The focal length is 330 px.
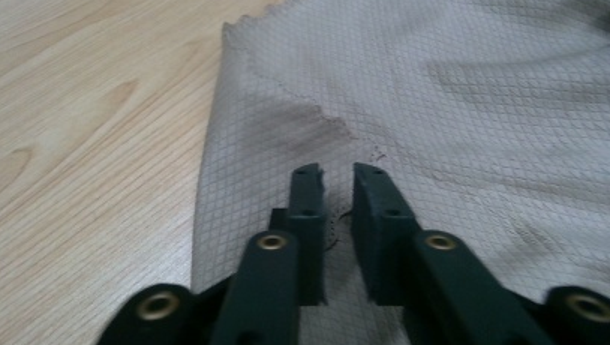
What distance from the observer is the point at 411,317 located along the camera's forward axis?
7.1cm

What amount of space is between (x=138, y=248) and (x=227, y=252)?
0.041 m

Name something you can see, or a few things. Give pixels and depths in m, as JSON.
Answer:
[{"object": "cloth", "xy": [472, 105], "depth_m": 0.128}]

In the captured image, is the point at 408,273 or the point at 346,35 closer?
the point at 408,273

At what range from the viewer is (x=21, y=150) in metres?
0.135

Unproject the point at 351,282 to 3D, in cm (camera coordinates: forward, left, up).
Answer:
(9.0, -1.3, -3.0)

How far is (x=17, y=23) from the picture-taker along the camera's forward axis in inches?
6.63

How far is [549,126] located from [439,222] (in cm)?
6.6

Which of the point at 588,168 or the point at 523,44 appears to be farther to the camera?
the point at 523,44

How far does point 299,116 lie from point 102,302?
91 millimetres

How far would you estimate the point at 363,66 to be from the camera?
0.458 ft

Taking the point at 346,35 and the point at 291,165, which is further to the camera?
the point at 346,35

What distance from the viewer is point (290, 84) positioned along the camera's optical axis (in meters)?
0.134

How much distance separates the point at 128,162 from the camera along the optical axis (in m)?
0.129

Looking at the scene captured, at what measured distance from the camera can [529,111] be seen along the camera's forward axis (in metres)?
0.124

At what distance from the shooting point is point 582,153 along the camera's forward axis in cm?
11.5

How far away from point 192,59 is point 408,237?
0.126 metres

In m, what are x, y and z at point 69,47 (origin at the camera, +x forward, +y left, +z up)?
(0.159, 0.116, 0.062)
